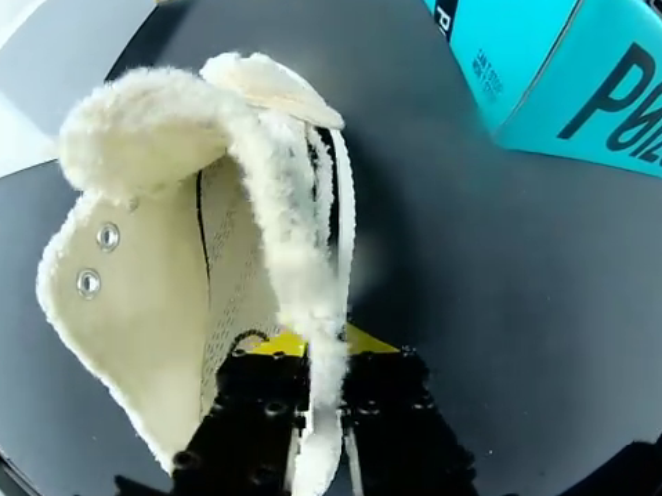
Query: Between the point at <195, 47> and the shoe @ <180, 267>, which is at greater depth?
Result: That's the point at <195, 47>.
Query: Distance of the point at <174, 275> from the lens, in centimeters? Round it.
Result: It's 12 cm away.
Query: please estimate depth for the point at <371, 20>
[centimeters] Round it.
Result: Roughly 23 cm.
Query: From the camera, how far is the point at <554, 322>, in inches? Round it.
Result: I'd say 6 in.
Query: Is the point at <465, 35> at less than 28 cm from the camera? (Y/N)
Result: Y
